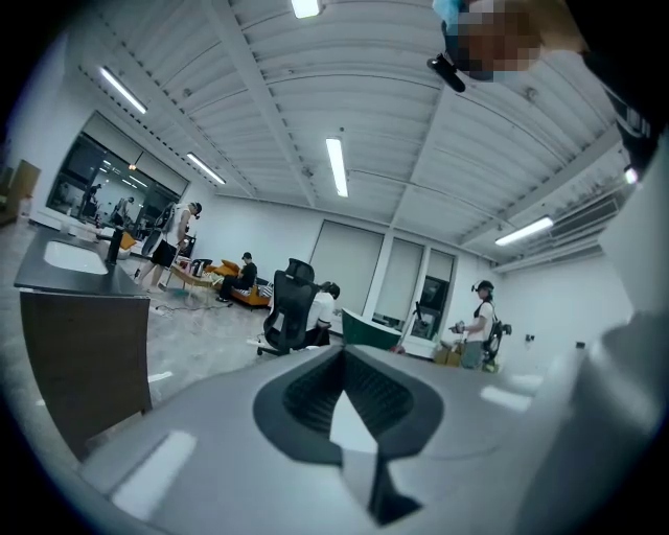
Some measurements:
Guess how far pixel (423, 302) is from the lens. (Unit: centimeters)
327.2 cm
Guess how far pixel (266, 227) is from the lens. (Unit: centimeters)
388.2 cm
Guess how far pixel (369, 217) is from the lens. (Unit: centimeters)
342.4 cm
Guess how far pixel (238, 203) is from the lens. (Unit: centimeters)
412.6 cm
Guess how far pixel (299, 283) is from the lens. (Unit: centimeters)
130.8 cm
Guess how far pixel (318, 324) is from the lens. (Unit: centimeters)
142.2 cm
